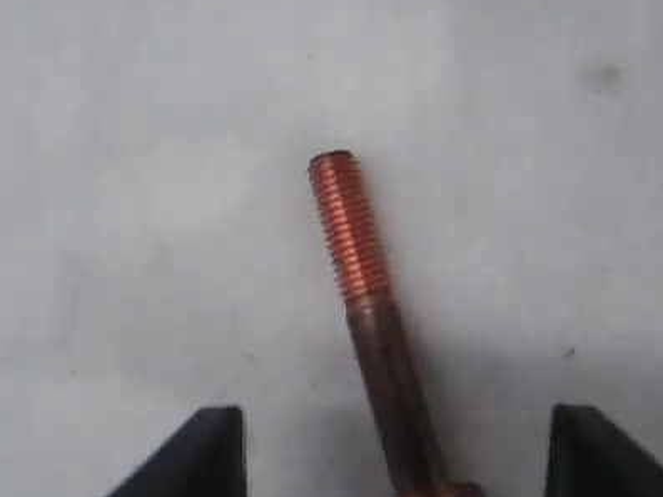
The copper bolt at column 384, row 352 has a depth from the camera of 15.2 cm.
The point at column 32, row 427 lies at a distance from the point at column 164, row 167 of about 5.4 cm.
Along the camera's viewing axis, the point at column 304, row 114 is 15.8 cm out.
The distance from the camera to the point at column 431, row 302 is 15.9 cm.
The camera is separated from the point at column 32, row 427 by 15.9 cm.
